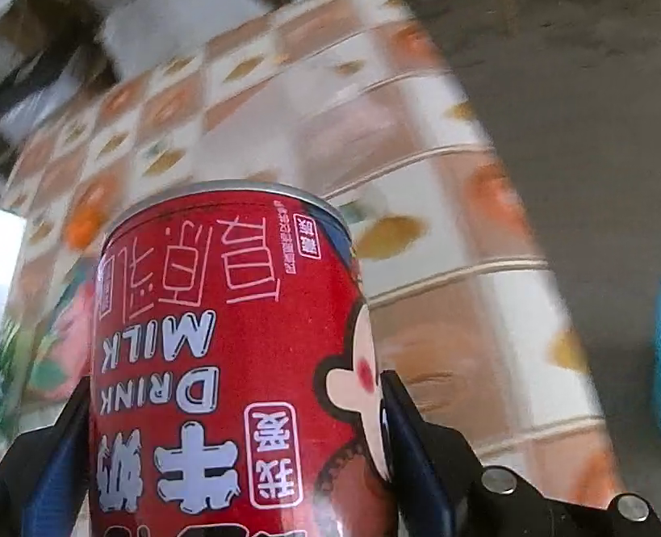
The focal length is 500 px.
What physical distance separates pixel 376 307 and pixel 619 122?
0.831m

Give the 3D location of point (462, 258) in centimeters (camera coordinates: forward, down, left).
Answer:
(28.1, -0.5, -7.7)

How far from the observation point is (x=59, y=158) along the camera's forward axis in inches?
24.43

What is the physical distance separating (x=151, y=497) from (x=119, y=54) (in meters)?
1.505

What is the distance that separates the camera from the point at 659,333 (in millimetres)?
444

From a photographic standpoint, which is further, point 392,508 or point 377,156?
point 377,156

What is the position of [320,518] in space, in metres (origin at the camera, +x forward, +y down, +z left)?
(0.076, 0.042, 0.000)

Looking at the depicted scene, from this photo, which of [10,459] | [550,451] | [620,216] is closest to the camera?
[10,459]

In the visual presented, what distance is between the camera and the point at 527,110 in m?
0.942

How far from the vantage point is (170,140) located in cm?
49.7

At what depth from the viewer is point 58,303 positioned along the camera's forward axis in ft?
1.285

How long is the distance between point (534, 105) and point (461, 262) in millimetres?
822

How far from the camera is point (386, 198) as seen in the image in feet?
1.080

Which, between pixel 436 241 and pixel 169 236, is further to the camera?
pixel 436 241

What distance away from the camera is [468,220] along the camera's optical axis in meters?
0.296

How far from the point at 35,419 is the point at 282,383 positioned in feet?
1.228

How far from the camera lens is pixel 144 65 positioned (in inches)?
53.71

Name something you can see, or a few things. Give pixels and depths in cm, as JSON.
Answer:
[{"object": "red milk can", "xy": [240, 416], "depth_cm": 8.0}]
